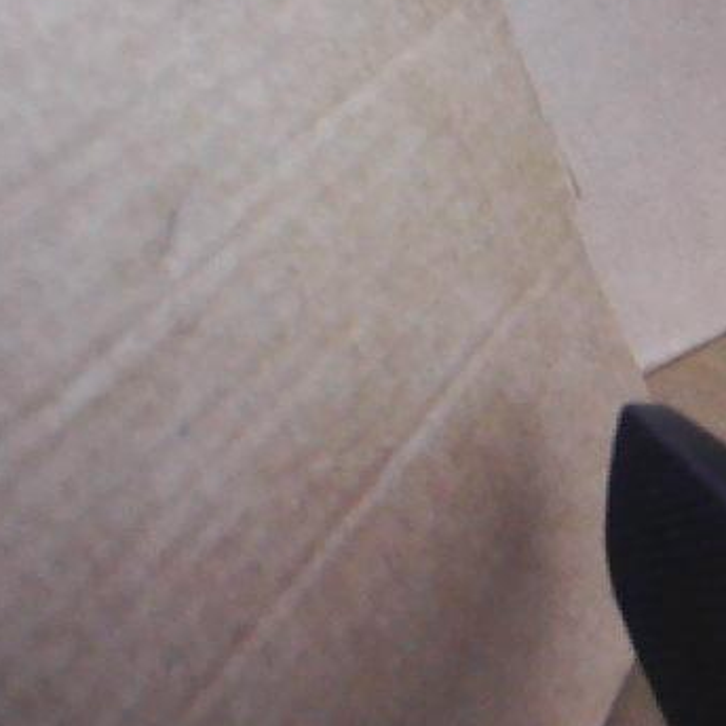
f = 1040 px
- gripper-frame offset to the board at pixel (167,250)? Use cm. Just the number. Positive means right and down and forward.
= [-1.2, -3.5, -1.2]
